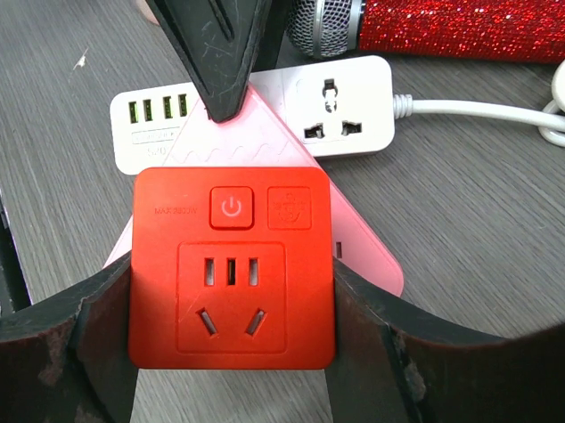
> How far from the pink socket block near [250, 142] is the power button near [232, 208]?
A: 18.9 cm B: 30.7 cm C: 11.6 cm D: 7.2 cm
D
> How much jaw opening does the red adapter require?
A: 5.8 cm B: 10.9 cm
A
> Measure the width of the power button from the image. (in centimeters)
1.2 cm
